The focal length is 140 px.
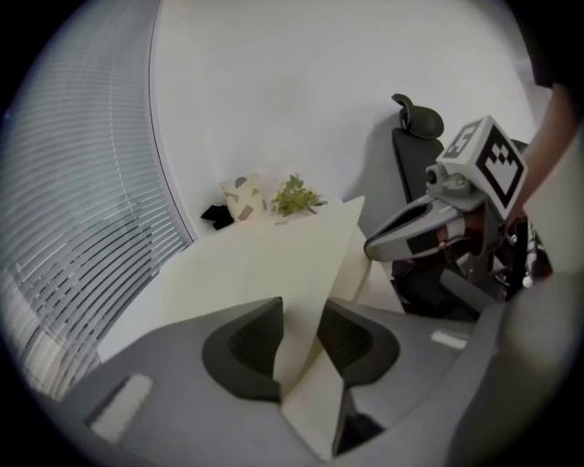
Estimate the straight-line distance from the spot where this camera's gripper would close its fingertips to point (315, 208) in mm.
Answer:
463

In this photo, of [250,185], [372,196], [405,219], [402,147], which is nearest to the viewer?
[405,219]

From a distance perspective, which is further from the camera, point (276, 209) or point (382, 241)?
point (276, 209)

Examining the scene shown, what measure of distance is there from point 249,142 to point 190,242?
516 millimetres

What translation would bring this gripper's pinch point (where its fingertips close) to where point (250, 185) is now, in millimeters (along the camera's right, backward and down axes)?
(-184, -423, -244)

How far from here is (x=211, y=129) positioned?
0.538 m

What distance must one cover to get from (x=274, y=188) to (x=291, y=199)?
178 millimetres

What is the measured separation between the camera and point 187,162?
457 mm

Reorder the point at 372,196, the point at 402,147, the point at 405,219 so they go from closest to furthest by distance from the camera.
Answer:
the point at 405,219 → the point at 402,147 → the point at 372,196

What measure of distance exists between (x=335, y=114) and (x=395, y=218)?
591 mm

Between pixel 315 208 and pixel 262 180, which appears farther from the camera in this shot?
pixel 262 180

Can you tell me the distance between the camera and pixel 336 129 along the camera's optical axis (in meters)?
0.497

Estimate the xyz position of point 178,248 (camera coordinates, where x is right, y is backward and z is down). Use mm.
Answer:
(-454, -447, 65)

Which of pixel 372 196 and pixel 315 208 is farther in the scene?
pixel 372 196

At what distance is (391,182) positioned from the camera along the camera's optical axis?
56.9cm

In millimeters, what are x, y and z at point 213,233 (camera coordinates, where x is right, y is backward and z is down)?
(-343, -537, 8)

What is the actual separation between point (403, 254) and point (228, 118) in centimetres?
80.6

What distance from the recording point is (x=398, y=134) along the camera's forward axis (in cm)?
30.8

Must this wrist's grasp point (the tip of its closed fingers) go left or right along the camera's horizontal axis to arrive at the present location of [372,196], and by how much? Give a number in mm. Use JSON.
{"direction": "right", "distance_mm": 383}

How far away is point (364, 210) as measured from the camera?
2.137 feet

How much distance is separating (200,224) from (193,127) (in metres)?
0.467

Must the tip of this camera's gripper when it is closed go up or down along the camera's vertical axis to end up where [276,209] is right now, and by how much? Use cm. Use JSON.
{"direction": "up", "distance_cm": 14.5}

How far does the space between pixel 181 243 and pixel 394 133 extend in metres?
0.847

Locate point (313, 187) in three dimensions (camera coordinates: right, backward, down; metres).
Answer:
(0.094, -0.631, -0.212)

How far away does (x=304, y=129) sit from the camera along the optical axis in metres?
0.515

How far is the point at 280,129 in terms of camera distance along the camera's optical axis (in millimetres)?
523

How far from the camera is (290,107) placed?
1.544 feet
